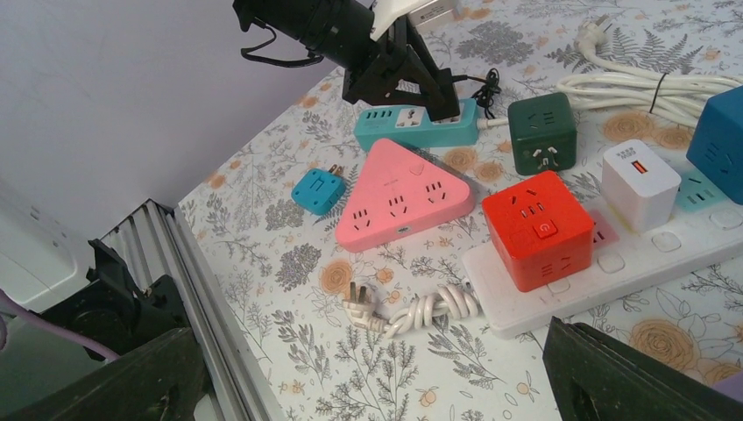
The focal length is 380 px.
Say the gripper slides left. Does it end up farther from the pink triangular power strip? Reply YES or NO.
YES
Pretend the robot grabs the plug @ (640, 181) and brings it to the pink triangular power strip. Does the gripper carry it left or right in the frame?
Left
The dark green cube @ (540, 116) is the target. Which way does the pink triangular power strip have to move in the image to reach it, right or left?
Right
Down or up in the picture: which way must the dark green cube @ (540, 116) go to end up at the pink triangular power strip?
Down
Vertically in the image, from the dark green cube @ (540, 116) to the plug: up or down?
Down
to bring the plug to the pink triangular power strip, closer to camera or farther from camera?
Farther
